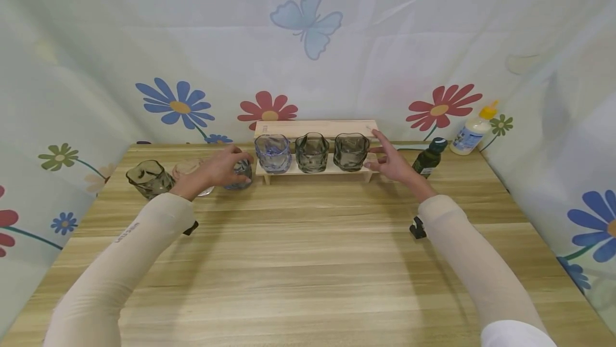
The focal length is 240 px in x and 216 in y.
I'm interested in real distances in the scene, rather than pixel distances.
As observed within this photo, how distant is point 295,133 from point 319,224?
9.41 inches

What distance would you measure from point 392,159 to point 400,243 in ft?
0.646

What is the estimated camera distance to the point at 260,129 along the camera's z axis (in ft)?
1.842

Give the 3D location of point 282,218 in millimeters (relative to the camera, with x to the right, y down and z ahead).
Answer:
(-70, 108, 527)

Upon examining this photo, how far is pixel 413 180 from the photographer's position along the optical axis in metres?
0.469

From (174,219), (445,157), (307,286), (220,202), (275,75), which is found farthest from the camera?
(445,157)

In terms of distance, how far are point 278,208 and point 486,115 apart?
565 millimetres

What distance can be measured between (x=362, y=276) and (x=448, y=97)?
48.8 centimetres

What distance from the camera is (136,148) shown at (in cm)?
67.8

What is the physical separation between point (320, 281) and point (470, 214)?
0.396 meters

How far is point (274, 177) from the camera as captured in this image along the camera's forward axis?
602mm

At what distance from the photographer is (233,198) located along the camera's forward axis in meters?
0.559

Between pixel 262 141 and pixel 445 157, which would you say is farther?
pixel 445 157

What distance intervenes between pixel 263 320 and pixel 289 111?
488 millimetres

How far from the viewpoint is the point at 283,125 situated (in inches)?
22.46

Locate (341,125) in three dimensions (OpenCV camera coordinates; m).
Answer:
(0.070, -0.134, 0.586)

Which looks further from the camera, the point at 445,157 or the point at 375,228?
the point at 445,157

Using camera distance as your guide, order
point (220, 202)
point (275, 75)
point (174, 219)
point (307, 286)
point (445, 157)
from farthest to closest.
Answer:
point (445, 157), point (220, 202), point (275, 75), point (307, 286), point (174, 219)

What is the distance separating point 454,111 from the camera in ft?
1.953

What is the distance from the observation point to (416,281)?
44.9 cm

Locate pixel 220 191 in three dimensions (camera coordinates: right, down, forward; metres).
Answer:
(-0.226, 0.046, 0.573)

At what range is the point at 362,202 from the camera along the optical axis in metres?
0.562

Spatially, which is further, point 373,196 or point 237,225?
point 373,196
